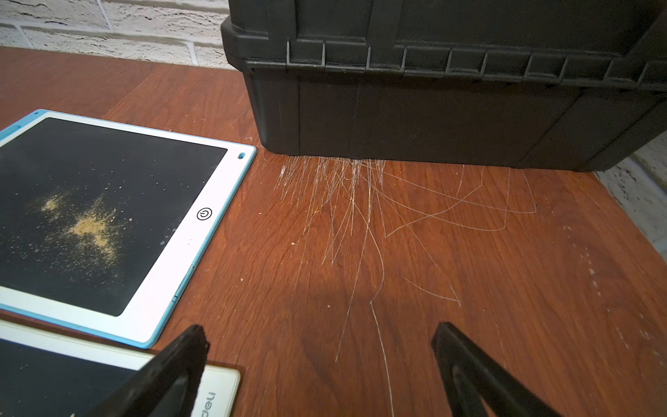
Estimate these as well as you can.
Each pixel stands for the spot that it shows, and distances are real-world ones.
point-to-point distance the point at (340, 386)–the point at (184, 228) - 161 millimetres
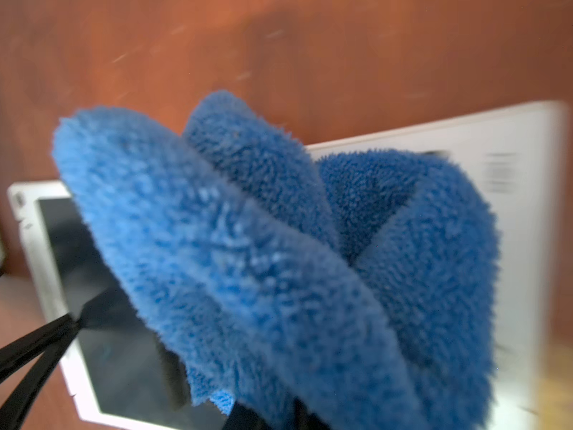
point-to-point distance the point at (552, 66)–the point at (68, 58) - 181 millimetres
